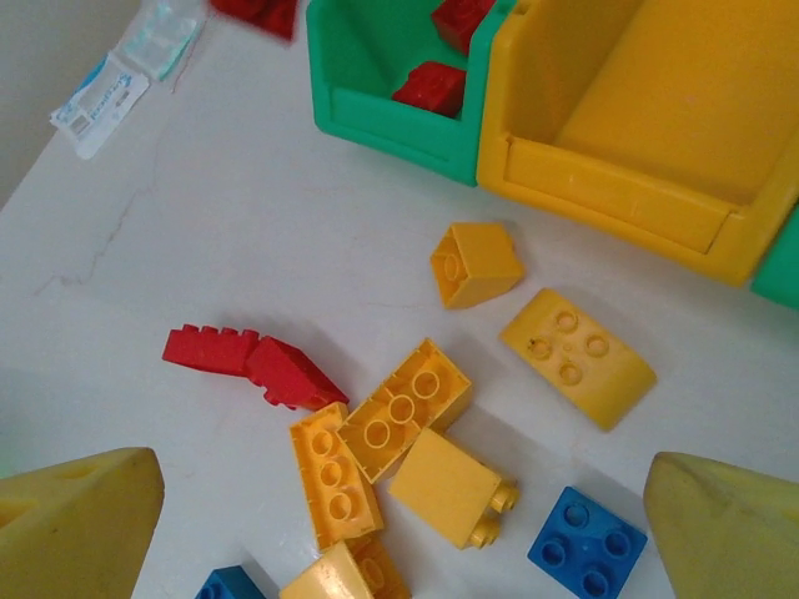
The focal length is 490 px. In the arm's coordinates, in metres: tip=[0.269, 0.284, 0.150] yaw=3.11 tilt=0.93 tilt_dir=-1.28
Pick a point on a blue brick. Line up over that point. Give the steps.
Blue brick: pixel (587, 548)
Spot straight below the gripper: (528, 491)
Error right in the image ≈ 0.023 m
Error up in the image ≈ -0.020 m
Image right, in the arm's axes = (cos(yaw), sin(yaw)) = (cos(3.11), sin(3.11)) = (-1.000, 0.032)
Image up, in the arm's axes = (-sin(yaw), cos(yaw)) = (-0.032, -1.000)
Move = error right × image right + error up × image up = 0.023 × (-1.000, 0.032) + (-0.020) × (-0.032, -1.000) = (-0.022, 0.021) m
Target = tip + move = (0.269, 0.284) + (-0.022, 0.021) = (0.247, 0.305) m
Distance to move = √((-0.022)² + 0.021²) = 0.030 m
Lined up already (within 0.02 m)? 0.030 ≥ 0.02, so no
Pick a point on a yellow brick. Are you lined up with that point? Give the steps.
Yellow brick: pixel (587, 362)
Spot straight below the gripper: (528, 491)
Error right in the image ≈ 0.031 m
Error up in the image ≈ 0.049 m
Image right, in the arm's axes = (cos(yaw), sin(yaw)) = (cos(3.11), sin(3.11)) = (-1.000, 0.032)
Image up, in the arm's axes = (-sin(yaw), cos(yaw)) = (-0.032, -1.000)
Move = error right × image right + error up × image up = 0.031 × (-1.000, 0.032) + 0.049 × (-0.032, -1.000) = (-0.033, -0.048) m
Target = tip + move = (0.269, 0.284) + (-0.033, -0.048) = (0.236, 0.236) m
Distance to move = √((-0.033)² + (-0.048)²) = 0.058 m
Lined up (within 0.02 m)? 0.058 ≥ 0.02, so no
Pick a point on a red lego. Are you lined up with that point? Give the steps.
Red lego: pixel (279, 367)
Spot straight below the gripper: (528, 491)
Error right in the image ≈ -0.115 m
Error up in the image ≈ 0.058 m
Image right, in the arm's axes = (cos(yaw), sin(yaw)) = (cos(3.11), sin(3.11)) = (-1.000, 0.032)
Image up, in the arm's axes = (-sin(yaw), cos(yaw)) = (-0.032, -1.000)
Move = error right × image right + error up × image up = -0.115 × (-1.000, 0.032) + 0.058 × (-0.032, -1.000) = (0.113, -0.062) m
Target = tip + move = (0.269, 0.284) + (0.113, -0.062) = (0.382, 0.222) m
Distance to move = √(0.113² + (-0.062)²) = 0.129 m
Lined up (within 0.02 m)? 0.129 ≥ 0.02, so no
